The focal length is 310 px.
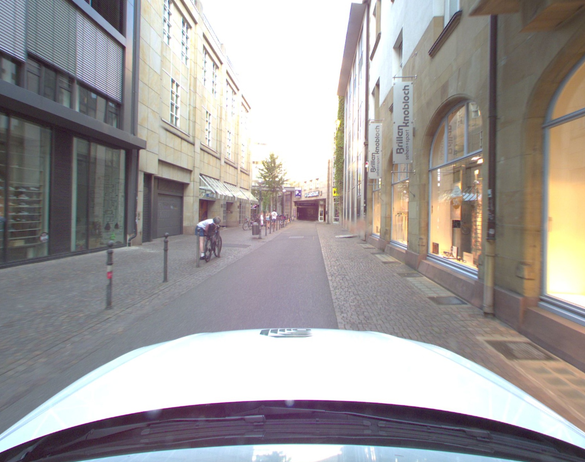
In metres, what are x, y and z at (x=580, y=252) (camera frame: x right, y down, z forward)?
(3.56, 0.25, 4.04)

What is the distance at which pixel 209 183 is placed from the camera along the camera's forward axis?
2200 centimetres

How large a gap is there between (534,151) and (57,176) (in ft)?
35.7

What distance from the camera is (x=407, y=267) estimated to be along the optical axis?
325 inches

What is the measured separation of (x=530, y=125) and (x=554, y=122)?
26cm

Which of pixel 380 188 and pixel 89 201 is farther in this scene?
pixel 380 188

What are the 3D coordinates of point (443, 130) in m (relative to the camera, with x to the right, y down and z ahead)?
(3.76, -2.50, 7.80)

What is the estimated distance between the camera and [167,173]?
617 inches

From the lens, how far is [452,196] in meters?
6.49

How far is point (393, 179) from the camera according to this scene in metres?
11.6

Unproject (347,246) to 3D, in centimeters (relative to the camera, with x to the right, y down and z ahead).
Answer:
(227, 62, 1331)

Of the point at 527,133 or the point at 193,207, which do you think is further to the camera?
the point at 193,207

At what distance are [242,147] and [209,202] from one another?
31.7 ft

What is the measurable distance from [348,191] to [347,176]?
1.27m

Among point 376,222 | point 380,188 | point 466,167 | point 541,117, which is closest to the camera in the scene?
point 541,117

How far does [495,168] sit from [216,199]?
21362 millimetres

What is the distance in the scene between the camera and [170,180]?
1680 centimetres

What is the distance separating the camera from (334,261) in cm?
948

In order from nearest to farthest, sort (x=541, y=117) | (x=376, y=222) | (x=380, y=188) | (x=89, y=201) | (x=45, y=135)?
(x=541, y=117) < (x=45, y=135) < (x=89, y=201) < (x=380, y=188) < (x=376, y=222)

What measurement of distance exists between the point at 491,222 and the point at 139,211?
12499 mm

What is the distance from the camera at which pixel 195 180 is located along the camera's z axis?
61.6 ft

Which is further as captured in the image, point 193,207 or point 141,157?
point 193,207

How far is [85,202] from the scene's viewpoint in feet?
39.9
